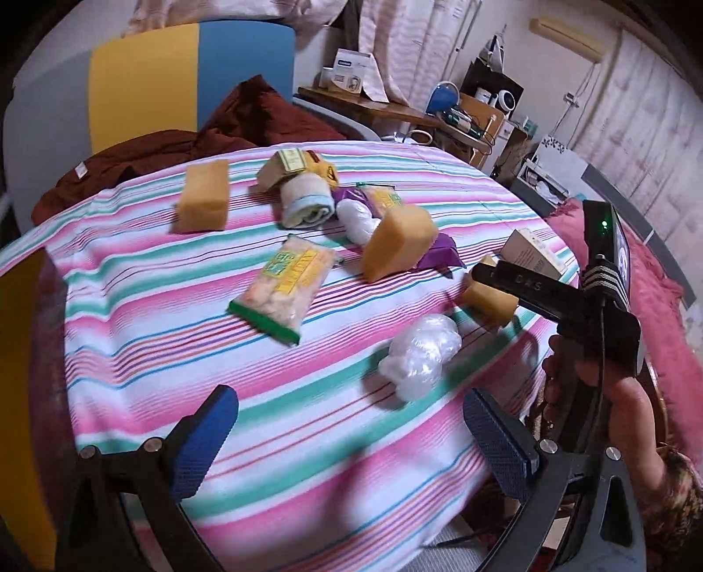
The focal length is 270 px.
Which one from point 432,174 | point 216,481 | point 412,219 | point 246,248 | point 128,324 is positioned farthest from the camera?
point 432,174

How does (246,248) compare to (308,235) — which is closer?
(246,248)

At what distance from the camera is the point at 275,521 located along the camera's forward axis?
0.374 feet

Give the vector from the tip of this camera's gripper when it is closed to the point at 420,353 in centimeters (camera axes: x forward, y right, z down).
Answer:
(3.7, 4.6, -0.5)

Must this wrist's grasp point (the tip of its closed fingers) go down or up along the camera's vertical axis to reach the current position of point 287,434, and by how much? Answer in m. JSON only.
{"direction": "down", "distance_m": 0.043}

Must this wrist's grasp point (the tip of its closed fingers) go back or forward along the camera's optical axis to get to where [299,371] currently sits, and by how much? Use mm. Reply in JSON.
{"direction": "forward", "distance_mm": 49}

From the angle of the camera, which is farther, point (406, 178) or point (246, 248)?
point (406, 178)

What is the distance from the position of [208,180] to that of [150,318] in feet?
0.511

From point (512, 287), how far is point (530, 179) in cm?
273.6

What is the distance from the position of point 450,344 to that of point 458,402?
51 millimetres

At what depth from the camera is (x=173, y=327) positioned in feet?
0.567

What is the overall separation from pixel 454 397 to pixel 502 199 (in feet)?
1.875

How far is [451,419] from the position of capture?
7.04 inches

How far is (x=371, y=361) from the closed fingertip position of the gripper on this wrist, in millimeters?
68

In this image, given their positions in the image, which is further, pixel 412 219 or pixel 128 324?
pixel 412 219

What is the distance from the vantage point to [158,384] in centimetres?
14.5

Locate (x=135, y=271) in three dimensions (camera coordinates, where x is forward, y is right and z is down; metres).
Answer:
(0.188, -0.195, -0.033)

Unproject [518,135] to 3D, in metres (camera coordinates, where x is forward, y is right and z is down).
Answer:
(1.871, 1.688, -1.714)

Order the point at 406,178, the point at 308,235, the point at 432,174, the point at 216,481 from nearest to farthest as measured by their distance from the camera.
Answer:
the point at 216,481
the point at 308,235
the point at 406,178
the point at 432,174

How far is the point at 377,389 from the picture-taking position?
18.4 centimetres

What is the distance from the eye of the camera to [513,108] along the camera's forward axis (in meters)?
1.555

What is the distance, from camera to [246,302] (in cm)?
18.5

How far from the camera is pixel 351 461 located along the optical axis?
0.483 ft

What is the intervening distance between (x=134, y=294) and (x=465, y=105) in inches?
93.67

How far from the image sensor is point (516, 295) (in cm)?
16.8

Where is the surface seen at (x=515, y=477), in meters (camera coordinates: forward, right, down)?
(0.060, 0.052, 0.053)

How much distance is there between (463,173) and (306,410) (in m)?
0.670
